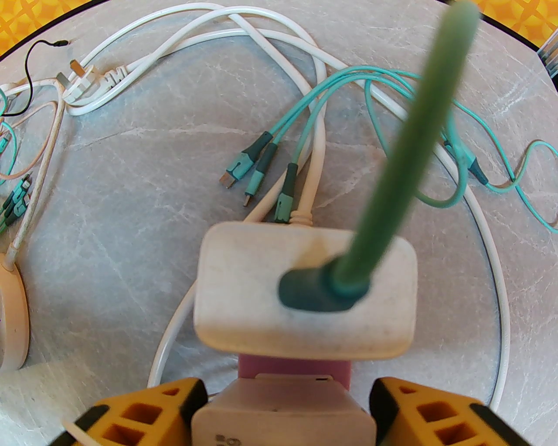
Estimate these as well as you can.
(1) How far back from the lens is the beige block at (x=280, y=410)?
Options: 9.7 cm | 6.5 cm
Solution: 6.5 cm
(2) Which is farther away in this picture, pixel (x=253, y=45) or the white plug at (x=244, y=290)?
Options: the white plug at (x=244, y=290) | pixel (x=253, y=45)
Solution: pixel (x=253, y=45)
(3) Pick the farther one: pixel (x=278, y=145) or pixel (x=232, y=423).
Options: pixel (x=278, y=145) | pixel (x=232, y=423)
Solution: pixel (x=278, y=145)
